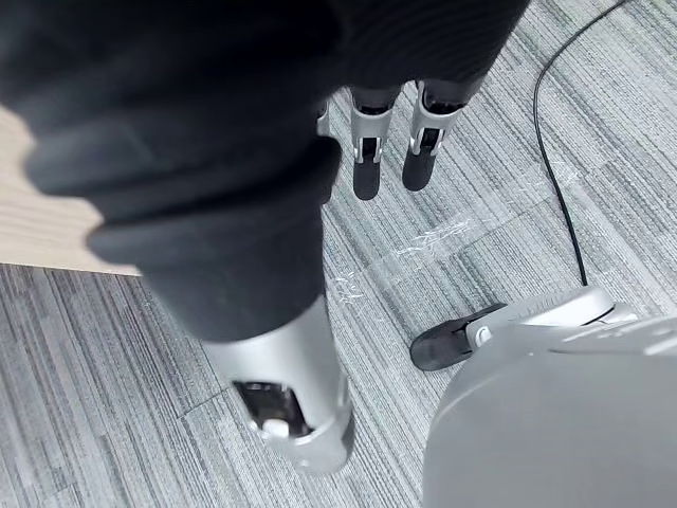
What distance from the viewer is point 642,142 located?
0.50m

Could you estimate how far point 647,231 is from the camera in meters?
0.48

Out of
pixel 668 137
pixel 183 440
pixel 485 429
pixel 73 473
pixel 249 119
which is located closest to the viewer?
pixel 249 119

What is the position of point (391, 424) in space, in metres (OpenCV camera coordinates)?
(0.107, 0.274, 0.552)

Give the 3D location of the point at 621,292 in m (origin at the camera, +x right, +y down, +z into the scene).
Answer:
(0.446, 0.039, 0.483)

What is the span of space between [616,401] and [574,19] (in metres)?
0.72

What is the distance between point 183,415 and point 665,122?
1022mm

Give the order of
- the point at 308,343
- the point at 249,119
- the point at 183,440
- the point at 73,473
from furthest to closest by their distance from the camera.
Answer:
the point at 73,473
the point at 183,440
the point at 308,343
the point at 249,119

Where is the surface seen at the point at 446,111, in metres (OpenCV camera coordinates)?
(0.049, -0.066, 0.135)

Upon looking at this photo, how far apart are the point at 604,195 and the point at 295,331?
63.8cm

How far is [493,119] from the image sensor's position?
0.56 m

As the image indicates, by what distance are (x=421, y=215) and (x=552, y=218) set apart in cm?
20.6

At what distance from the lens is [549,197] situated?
20.52 inches

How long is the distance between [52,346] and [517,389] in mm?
1058

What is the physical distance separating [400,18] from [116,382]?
90.4 cm

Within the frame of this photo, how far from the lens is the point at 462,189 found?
0.56m

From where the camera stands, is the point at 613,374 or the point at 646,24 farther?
the point at 646,24

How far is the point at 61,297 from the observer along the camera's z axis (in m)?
0.81

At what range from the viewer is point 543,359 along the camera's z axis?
14.0cm

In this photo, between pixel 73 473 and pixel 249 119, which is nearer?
pixel 249 119

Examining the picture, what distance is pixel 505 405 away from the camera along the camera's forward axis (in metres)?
0.14

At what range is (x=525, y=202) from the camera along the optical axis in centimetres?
52.9

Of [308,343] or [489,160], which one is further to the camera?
[489,160]
